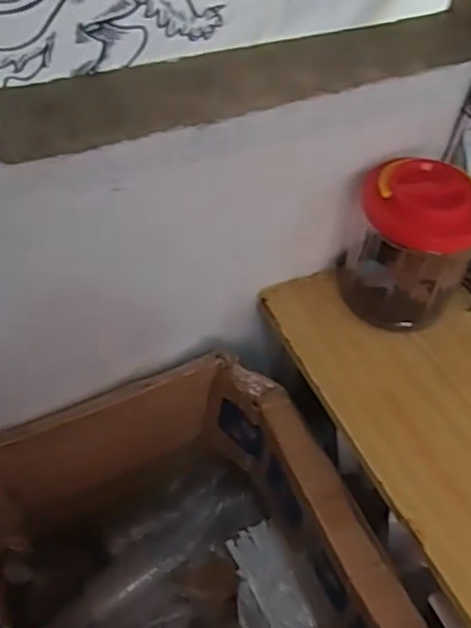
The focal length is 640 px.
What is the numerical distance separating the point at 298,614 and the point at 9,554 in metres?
0.439

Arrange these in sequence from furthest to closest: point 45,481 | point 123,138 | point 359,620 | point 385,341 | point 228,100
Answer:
point 45,481
point 385,341
point 359,620
point 228,100
point 123,138

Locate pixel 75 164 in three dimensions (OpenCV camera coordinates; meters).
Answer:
(-0.139, -0.130, 0.555)

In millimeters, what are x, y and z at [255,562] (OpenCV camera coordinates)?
(32, 399, 1044)

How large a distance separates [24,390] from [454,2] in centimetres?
69.4

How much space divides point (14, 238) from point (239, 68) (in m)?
0.292

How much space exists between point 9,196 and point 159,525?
0.677 metres

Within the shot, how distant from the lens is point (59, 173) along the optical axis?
554 mm

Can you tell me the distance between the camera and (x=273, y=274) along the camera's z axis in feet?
2.717

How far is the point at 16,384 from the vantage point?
28.21 inches

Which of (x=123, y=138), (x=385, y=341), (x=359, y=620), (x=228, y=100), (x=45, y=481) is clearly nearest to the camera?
(x=123, y=138)

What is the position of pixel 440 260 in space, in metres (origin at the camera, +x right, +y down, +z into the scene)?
(0.230, -0.060, 0.725)

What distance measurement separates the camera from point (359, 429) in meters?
0.716

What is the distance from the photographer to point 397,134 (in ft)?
2.467

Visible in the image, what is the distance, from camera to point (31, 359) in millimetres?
699

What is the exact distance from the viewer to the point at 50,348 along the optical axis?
696 mm

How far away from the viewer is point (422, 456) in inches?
27.58

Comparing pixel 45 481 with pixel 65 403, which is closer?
pixel 65 403

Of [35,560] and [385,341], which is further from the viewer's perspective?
[35,560]

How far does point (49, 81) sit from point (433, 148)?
0.455 m

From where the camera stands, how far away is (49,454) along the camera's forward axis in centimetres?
86.3

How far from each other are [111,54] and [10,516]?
631mm

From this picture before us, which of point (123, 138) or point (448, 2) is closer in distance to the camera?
point (123, 138)
